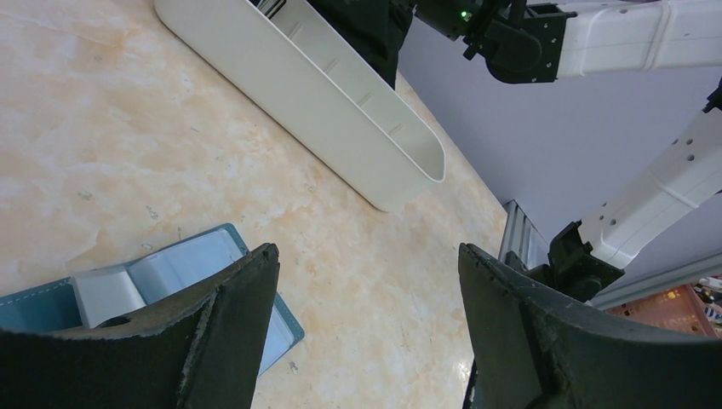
Taking depth into account, what's the distance between the point at (14, 155) and the point at (697, 263)? In cm, please. Answer in a sentence.
The 3D distance between the point at (14, 155) and the point at (697, 263) comes to 101.5 cm.

Taking depth into account, what's the distance between the point at (79, 64) and the point at (533, 198)? In cm, please. Answer in a sentence.
The 3D distance between the point at (79, 64) and the point at (533, 198) comes to 80.4 cm.

Taking depth into account, what's the distance between the point at (540, 176) and the point at (332, 62)? In cm, please. Answer in a sentence.
The 3D distance between the point at (540, 176) and the point at (332, 62) comes to 55.9 cm.

Between the point at (540, 176) and the point at (79, 64), which is at greater depth? Answer in a sentence.
From the camera's viewpoint, the farther of the point at (540, 176) and the point at (79, 64) is the point at (540, 176).

Verify: the point at (332, 62) has smaller depth from the camera than the point at (515, 156). Reply YES or NO.
YES

